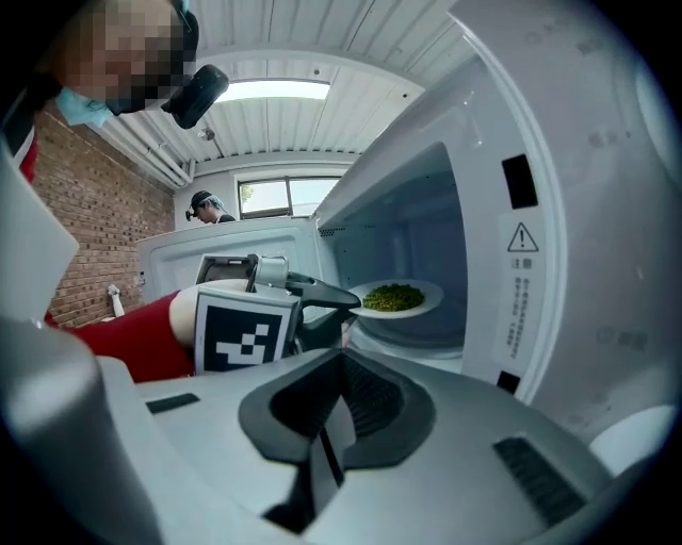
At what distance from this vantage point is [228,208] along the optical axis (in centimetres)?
194.5

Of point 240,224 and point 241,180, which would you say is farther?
point 241,180

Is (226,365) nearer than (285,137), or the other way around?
(226,365)

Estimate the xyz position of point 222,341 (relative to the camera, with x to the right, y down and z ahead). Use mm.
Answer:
(-74, 47, 80)

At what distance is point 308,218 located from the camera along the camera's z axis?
0.28m

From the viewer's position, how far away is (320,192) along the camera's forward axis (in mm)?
2551

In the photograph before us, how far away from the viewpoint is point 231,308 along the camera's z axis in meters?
0.08

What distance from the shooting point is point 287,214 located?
95.07 inches

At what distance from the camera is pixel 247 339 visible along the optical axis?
0.09m

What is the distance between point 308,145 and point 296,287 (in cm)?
261.0

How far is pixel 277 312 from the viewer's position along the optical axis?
97 mm

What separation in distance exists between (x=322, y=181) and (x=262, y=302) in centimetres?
288.3

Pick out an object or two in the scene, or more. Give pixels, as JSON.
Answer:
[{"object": "warning triangle", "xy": [520, 237]}, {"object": "microwave", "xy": [597, 138]}]

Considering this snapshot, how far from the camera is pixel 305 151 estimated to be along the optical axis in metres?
2.11

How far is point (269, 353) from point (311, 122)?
2.37 meters

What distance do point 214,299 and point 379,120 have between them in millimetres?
2532

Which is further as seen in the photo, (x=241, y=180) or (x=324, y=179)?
(x=324, y=179)

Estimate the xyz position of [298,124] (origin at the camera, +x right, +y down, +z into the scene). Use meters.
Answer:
(-0.523, -1.744, 1.543)
